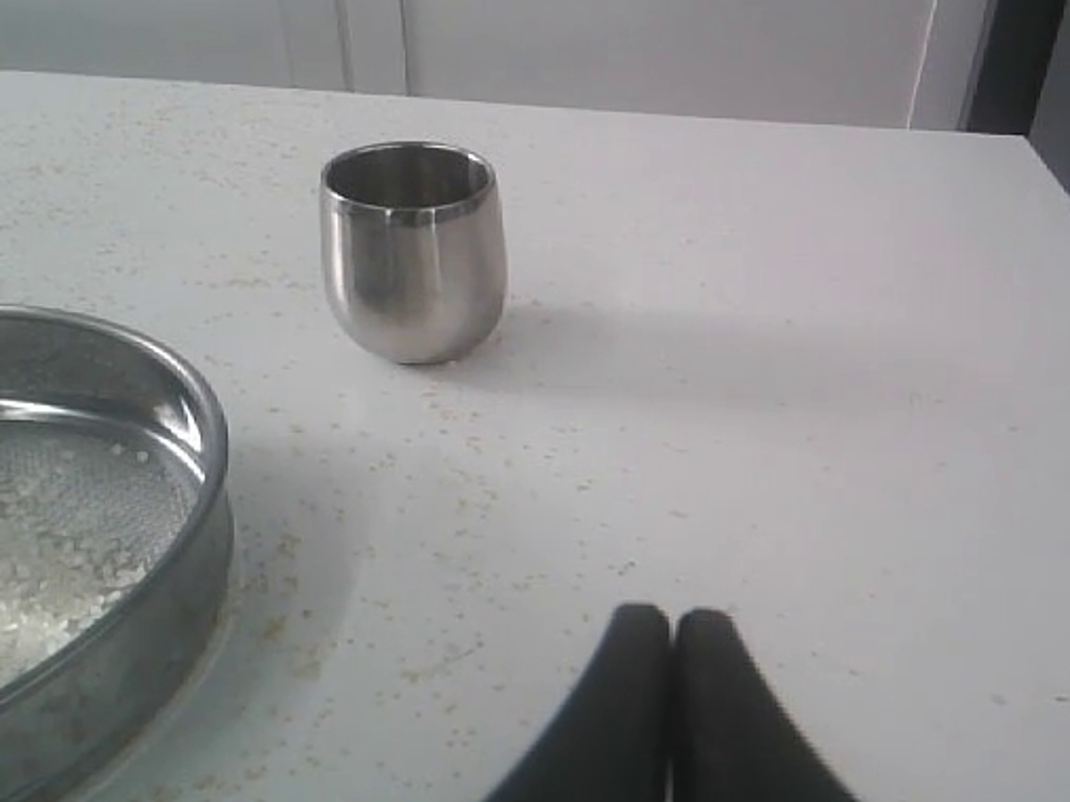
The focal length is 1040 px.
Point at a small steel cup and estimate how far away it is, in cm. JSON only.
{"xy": [414, 243], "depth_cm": 40.9}
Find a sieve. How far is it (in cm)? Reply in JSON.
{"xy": [115, 507], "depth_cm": 36.4}
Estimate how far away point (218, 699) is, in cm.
30.7
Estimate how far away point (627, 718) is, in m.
0.09
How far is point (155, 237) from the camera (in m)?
0.53
